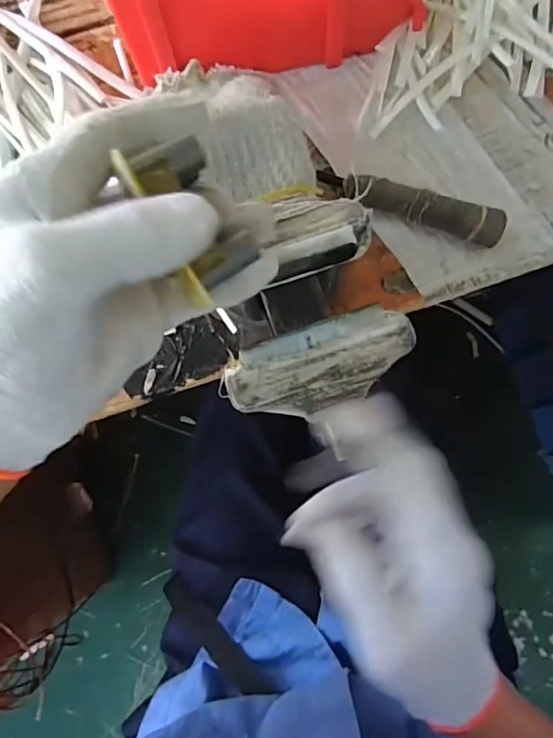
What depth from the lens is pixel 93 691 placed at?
1096mm

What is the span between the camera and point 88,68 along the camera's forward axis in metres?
0.447

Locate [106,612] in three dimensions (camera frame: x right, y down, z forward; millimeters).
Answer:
(-366, 533, 1104)

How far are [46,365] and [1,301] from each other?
25mm

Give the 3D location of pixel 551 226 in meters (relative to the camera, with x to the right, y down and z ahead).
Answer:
(0.233, -0.119, 0.410)

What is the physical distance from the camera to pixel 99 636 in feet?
3.614

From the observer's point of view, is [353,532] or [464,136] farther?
[464,136]

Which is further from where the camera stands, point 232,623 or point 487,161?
point 232,623

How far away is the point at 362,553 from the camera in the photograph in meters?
0.253

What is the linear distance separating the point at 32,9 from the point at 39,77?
6.4cm

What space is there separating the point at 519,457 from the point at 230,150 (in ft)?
3.557

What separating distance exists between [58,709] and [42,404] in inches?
48.10

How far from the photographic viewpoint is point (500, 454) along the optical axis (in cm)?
114.4

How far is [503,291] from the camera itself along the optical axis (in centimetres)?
111.8

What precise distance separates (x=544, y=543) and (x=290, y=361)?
1.121 metres

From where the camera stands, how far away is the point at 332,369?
0.894 ft

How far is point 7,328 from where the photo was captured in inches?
6.47

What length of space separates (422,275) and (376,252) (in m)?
0.043

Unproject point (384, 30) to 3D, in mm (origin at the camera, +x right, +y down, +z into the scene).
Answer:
(91, -277, 414)

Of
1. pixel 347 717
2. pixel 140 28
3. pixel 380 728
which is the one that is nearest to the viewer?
pixel 347 717

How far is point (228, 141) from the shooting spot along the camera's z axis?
0.312 m

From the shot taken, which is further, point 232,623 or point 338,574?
point 232,623

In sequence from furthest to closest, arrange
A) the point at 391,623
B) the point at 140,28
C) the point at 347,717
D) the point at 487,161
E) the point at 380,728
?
the point at 487,161, the point at 140,28, the point at 380,728, the point at 347,717, the point at 391,623
